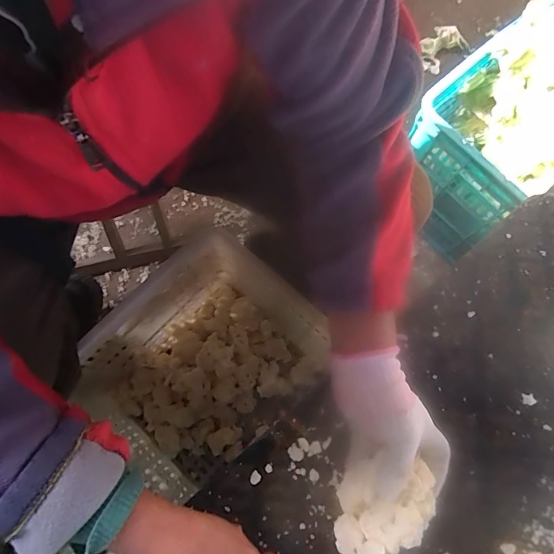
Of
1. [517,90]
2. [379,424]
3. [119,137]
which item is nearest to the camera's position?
[119,137]

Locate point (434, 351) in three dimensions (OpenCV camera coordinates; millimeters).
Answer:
(180, 85, 447)

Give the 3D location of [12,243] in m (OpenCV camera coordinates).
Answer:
(-0.273, -0.035, 0.405)

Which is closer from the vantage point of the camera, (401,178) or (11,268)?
(401,178)

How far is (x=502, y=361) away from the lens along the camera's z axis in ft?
1.455

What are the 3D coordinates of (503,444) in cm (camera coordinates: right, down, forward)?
(24.3, 18.0, 42.1)

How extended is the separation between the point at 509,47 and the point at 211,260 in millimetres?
624

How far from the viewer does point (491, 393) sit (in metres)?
0.433

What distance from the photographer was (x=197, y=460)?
74.8 centimetres

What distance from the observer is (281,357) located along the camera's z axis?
2.570 ft

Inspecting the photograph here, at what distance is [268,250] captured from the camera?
1.822ft

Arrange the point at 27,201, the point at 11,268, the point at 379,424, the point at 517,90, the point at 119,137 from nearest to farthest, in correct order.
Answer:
the point at 119,137, the point at 27,201, the point at 379,424, the point at 11,268, the point at 517,90

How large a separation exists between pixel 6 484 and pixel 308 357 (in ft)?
1.881

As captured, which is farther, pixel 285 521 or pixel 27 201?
pixel 285 521

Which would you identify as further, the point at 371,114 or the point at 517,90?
the point at 517,90

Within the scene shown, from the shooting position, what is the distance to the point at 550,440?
1.384 feet

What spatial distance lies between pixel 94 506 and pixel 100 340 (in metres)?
0.306

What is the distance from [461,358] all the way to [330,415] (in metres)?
0.162

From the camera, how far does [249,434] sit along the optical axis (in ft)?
2.466

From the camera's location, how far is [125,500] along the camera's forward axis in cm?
27.5

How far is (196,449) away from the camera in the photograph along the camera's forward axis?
74.8 centimetres

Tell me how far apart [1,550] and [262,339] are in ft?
2.009

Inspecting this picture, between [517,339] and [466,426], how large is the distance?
11.9 cm
